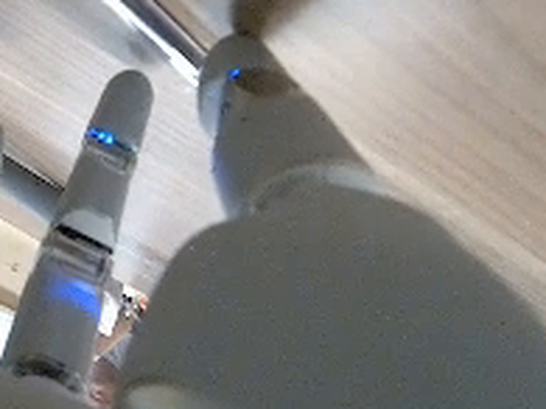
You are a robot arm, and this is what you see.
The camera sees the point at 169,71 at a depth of 18 centimeters.
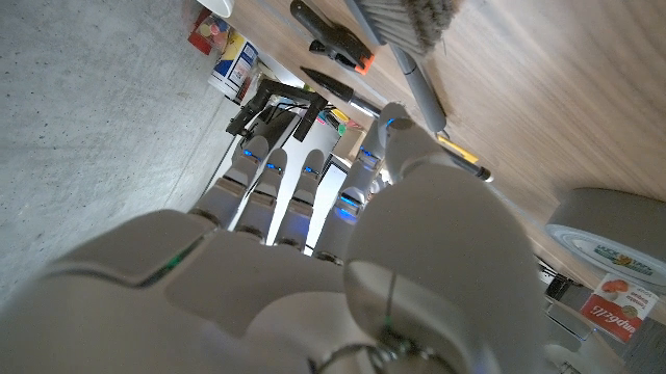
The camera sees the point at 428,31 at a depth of 18 centimeters.
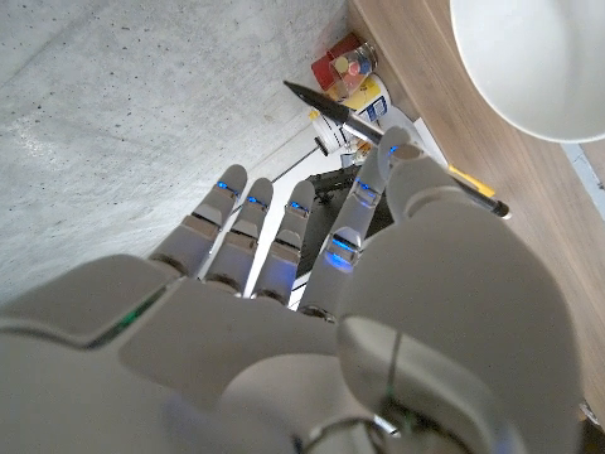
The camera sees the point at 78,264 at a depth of 112 centimeters.
